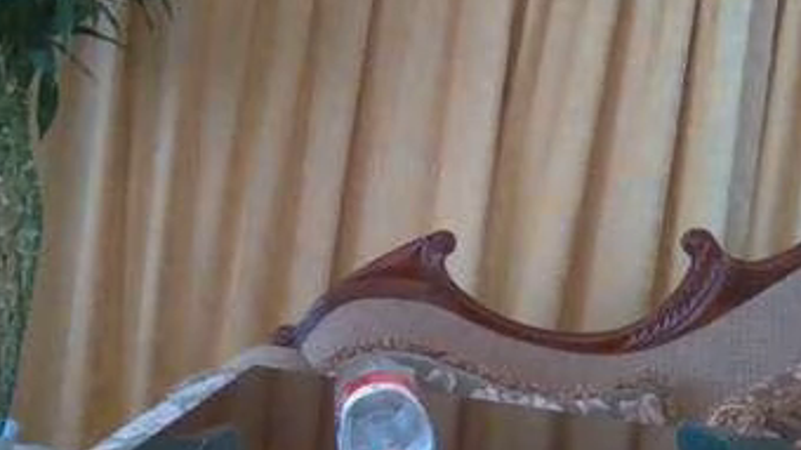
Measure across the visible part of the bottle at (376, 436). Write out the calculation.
Actual size ≈ 6.2 cm
Edge pixels: (337, 439), (431, 434)
Size in the image = sqrt((431 - 337)^2 + (439 - 434)^2) = 94 px
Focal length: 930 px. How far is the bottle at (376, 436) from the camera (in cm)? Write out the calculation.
Depth = focal length * actual size / size in the image = 930 * 6.2 / 94 = 61.3 cm
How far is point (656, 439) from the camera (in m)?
0.80
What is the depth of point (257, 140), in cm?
260.6
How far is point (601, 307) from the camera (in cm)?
254.0
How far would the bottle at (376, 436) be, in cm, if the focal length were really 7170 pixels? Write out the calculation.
Depth = focal length * actual size / size in the image = 7170 * 6.2 / 94 = 472.9 cm
